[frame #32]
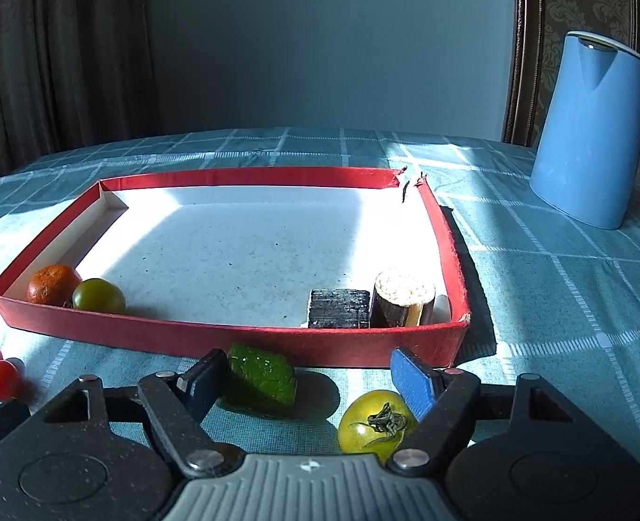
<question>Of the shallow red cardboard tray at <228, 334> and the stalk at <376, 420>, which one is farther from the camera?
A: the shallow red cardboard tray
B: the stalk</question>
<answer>A</answer>
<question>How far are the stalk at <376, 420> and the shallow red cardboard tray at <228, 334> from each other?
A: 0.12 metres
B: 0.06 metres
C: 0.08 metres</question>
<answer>C</answer>
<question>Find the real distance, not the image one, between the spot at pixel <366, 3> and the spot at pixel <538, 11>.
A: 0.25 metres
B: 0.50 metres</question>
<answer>B</answer>
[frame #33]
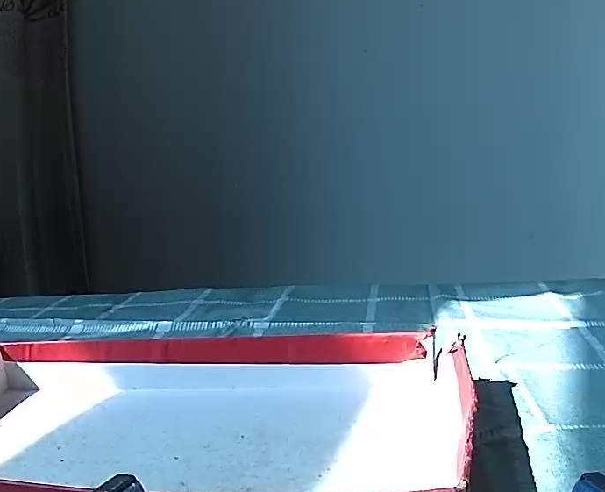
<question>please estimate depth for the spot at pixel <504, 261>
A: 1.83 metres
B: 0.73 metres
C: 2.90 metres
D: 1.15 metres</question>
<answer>D</answer>
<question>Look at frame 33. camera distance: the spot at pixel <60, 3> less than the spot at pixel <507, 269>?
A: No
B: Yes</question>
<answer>A</answer>
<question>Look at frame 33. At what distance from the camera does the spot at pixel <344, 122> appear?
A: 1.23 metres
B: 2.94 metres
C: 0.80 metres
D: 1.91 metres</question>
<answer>A</answer>
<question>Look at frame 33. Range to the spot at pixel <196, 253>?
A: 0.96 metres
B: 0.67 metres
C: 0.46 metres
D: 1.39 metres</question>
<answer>D</answer>
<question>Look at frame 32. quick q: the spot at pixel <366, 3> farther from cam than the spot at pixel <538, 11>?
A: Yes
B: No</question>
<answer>A</answer>
